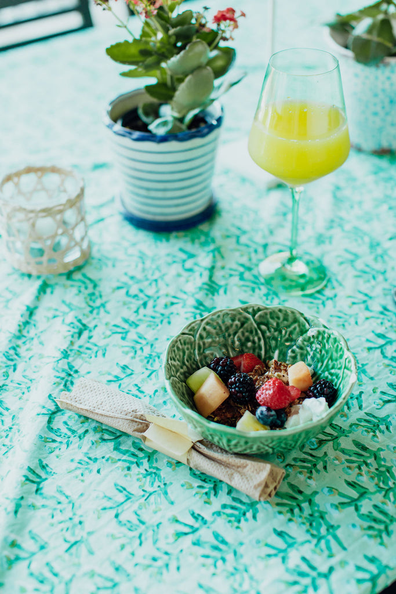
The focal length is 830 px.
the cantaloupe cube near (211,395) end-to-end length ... 3.0 cm
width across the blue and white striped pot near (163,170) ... 10.6 cm
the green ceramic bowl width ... 14.7 cm
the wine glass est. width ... 8.4 cm
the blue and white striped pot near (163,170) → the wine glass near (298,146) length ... 16.5 cm
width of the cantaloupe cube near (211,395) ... 2.0 cm
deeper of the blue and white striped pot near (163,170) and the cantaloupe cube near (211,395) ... the blue and white striped pot
